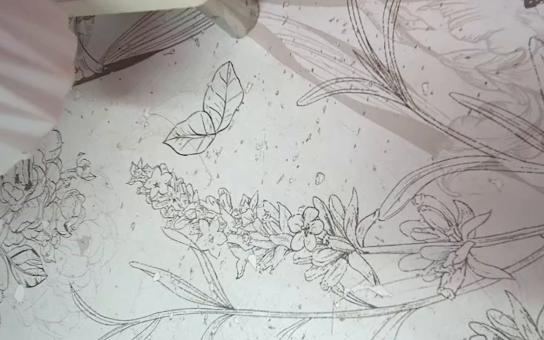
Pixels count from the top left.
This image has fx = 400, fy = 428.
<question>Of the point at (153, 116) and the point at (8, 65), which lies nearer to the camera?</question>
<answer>point at (8, 65)</answer>
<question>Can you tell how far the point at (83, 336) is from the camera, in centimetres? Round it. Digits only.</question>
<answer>28</answer>
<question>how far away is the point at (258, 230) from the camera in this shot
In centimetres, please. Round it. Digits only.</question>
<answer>23</answer>
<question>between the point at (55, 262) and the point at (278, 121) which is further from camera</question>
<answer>point at (55, 262)</answer>
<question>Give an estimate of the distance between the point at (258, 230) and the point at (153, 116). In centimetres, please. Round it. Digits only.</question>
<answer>11</answer>
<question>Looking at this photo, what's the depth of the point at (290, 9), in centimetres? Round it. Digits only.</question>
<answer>24</answer>
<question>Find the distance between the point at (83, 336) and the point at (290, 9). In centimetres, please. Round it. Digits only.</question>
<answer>24</answer>
